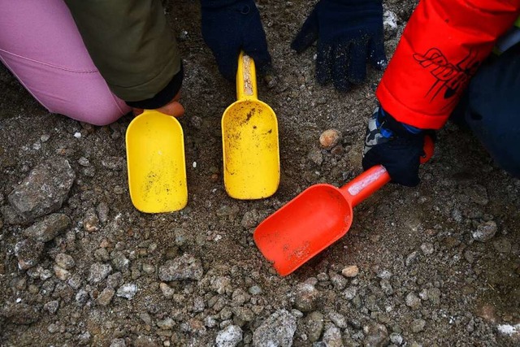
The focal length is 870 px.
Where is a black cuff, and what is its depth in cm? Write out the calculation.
Location: (162, 93)
Edges: (134, 107), (184, 75)
Span in pixels = sqrt((184 - 134)^2 + (107 - 75)^2) = 59 px
Real span ≈ 7.0 cm
Distance from the camera = focal length * real span / span in pixels = 870 * 7.0 / 59 = 103.2 cm
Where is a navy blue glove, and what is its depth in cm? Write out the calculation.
Location: (393, 148)
Edges: (372, 114), (418, 184)
Span in pixels = sqrt((418 - 372)^2 + (184 - 114)^2) = 84 px
Real span ≈ 9.3 cm
Distance from the camera = focal length * real span / span in pixels = 870 * 9.3 / 84 = 96.3 cm
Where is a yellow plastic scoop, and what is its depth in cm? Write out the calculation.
Location: (249, 140)
Edges: (244, 54), (253, 197)
Span in pixels = sqrt((253 - 244)^2 + (197 - 54)^2) = 143 px
Real span ≈ 17.6 cm
Distance from the camera = focal length * real span / span in pixels = 870 * 17.6 / 143 = 107.1 cm
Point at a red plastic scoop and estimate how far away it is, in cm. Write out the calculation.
Location: (316, 219)
Edges: (264, 254), (430, 140)
Span in pixels = sqrt((430 - 264)^2 + (254 - 140)^2) = 201 px
Real span ≈ 23.5 cm
Distance from the camera = focal length * real span / span in pixels = 870 * 23.5 / 201 = 101.7 cm
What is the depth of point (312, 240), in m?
1.021
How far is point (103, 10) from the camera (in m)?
0.931
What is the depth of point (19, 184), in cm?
104.5
